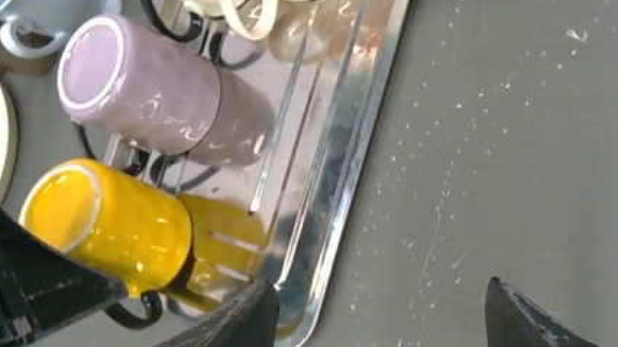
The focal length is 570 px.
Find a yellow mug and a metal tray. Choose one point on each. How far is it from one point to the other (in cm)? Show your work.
Yellow mug: pixel (87, 210), depth ≈ 38.1 cm
Metal tray: pixel (277, 214), depth ≈ 41.6 cm
Difference in the image plane ≈ 12.2 cm
Depth difference = 41.6 - 38.1 = 3.5 cm
Total distance = √(difference in the image plane² + depth difference²) = √(12.2² + 3.5²) = 12.7 cm
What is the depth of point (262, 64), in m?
0.449
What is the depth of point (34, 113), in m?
0.577
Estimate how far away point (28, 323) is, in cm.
30.8
